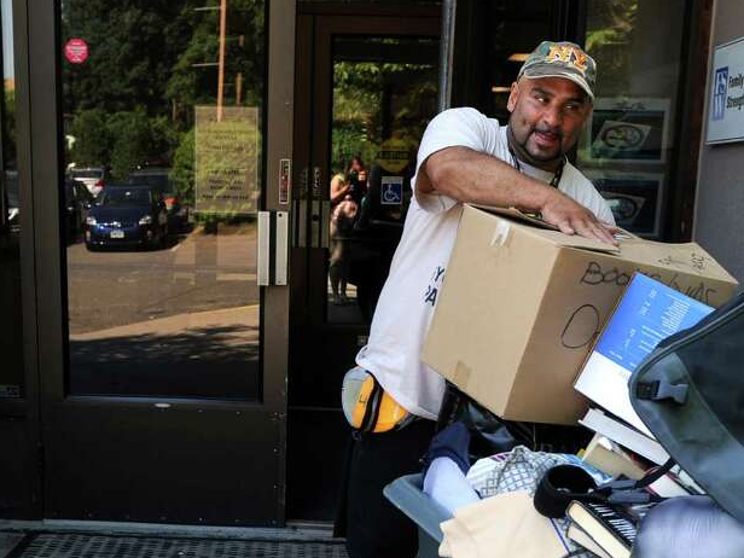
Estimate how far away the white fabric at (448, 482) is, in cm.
228.1
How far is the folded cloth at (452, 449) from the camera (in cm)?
245.1
